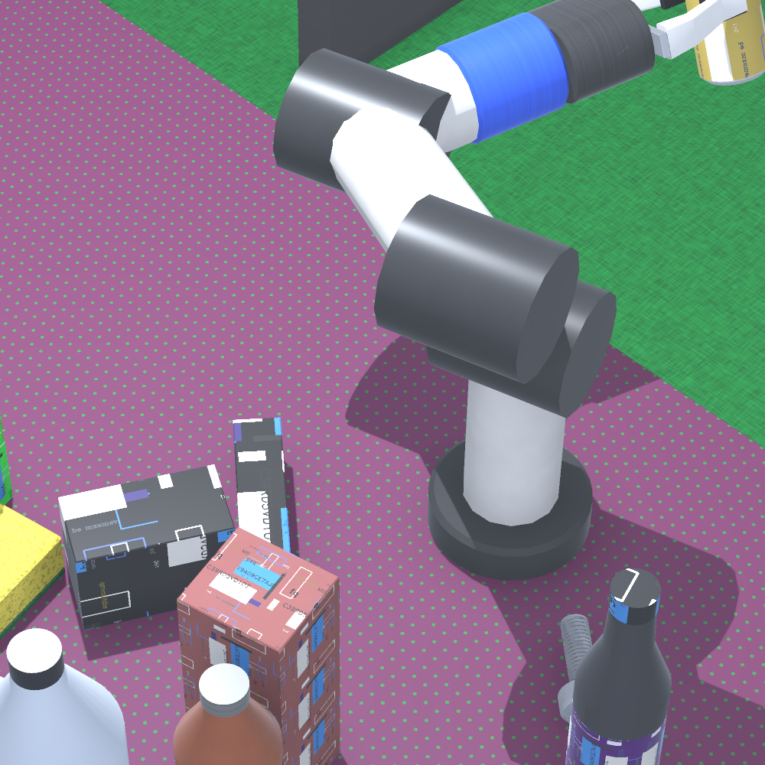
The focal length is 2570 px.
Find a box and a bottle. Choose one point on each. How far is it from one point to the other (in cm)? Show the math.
Box: pixel (141, 542), depth ≈ 174.3 cm
Bottle: pixel (622, 681), depth ≈ 156.3 cm
Offset across the image ≈ 31.8 cm
Depth offset = 174.3 − 156.3 = 18.0 cm
Straight-line distance = √(offset across the image² + depth offset²) = √(31.8² + 18.0²) = 36.5 cm
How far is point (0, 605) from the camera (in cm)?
175.9
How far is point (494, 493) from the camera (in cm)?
178.9
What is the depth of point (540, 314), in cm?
155.5
